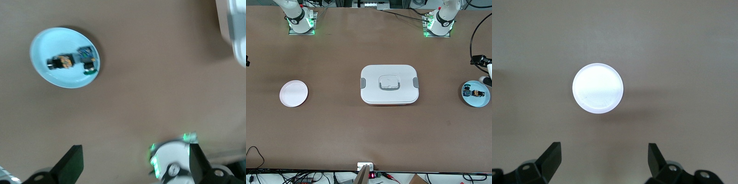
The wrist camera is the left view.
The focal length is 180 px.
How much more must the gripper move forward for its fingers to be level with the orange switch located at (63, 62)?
Along the tool axis, the orange switch located at (63, 62) sits beyond the tool tip by 0.342 metres.
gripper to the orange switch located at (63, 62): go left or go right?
Relative to the end effector, the orange switch located at (63, 62) falls on the left.
